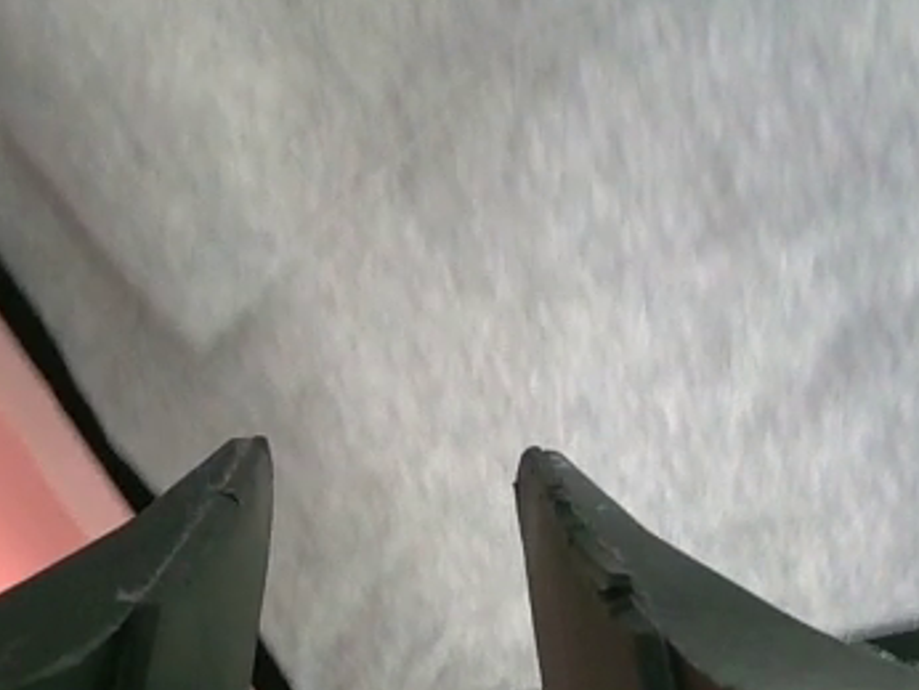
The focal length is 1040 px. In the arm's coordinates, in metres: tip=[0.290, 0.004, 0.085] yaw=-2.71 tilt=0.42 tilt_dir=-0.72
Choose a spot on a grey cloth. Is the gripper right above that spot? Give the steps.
Grey cloth: at (713, 94)
Where the gripper would land: (465, 262)
Gap right in the image ≈ 0.045 m
Gap up in the image ≈ 0.039 m
Image right, in the arm's axes = (cos(yaw), sin(yaw)) = (cos(-2.71), sin(-2.71)) = (-0.908, -0.418)
Image up, in the arm's axes = (-sin(yaw), cos(yaw)) = (0.418, -0.908)
Move = gap right × image right + gap up × image up = 0.045 × (-0.908, -0.418) + 0.039 × (0.418, -0.908) = (-0.025, -0.054) m
Target = tip + move = (0.290, 0.004) + (-0.025, -0.054) = (0.265, -0.050) m
Length of the move = √((-0.025)² + (-0.054)²) = 0.060 m
Lined up (within 0.02 m)? 0.060 ≥ 0.02, so no
